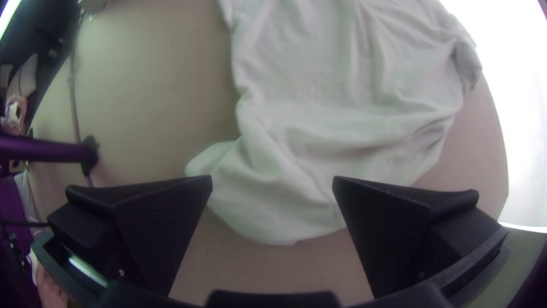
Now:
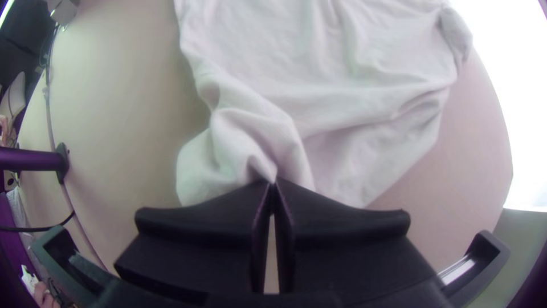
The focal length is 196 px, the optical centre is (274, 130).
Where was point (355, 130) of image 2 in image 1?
[376, 149]
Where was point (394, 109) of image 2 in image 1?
[408, 134]
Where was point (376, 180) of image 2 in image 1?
hidden
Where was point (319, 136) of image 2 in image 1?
[348, 152]
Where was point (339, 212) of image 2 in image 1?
on the gripper
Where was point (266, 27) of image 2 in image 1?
[309, 51]
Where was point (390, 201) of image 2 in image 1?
hidden
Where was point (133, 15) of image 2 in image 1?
[176, 17]
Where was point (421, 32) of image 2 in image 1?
[438, 63]
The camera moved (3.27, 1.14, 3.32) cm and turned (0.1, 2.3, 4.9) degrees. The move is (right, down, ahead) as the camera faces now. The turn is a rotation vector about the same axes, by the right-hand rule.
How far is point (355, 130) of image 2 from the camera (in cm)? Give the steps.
Same point in image 1: (376, 149)
Lens distortion: too large to triangulate
Depth ≈ 16.2 cm
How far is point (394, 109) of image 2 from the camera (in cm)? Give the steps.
Same point in image 1: (408, 134)
Lens distortion: too large to triangulate
Depth ≈ 15.4 cm
